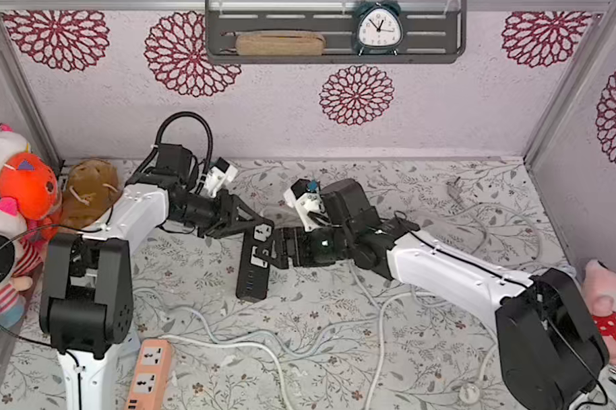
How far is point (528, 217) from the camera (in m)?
1.135
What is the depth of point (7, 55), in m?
1.018
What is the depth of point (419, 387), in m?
0.885
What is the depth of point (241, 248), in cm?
94.9
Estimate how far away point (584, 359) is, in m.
0.513
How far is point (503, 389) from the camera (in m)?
0.886
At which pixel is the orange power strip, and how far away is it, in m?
(142, 408), 0.831 m
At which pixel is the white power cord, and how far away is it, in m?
(273, 352), 0.921 m
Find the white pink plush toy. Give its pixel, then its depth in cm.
(4, 145), 97.1 cm
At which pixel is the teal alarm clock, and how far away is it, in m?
(378, 26), 0.915 m
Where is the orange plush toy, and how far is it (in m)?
(29, 188), 0.921 m
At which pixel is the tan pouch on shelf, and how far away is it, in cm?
(251, 42), 90.1 cm
